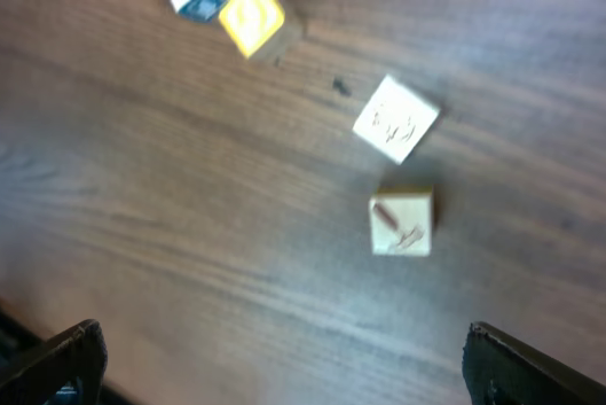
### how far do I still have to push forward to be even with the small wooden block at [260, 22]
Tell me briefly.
Estimated 14.2 centimeters.

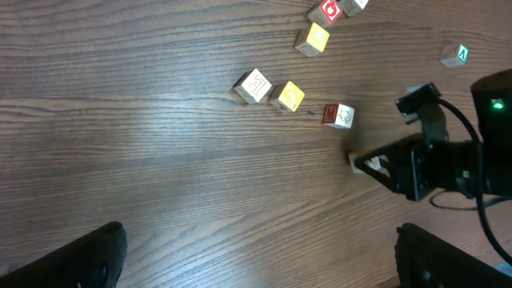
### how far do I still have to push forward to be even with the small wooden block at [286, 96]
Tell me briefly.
Estimated 25.7 centimeters.

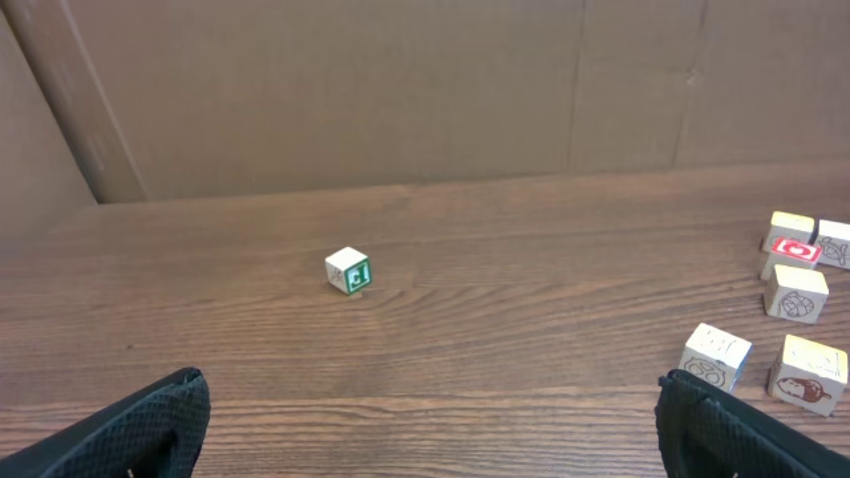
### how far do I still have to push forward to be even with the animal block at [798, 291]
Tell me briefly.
Estimated 19.7 centimeters.

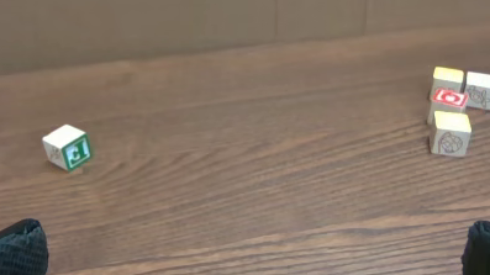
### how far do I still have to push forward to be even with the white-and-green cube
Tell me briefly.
Estimated 24.2 centimeters.

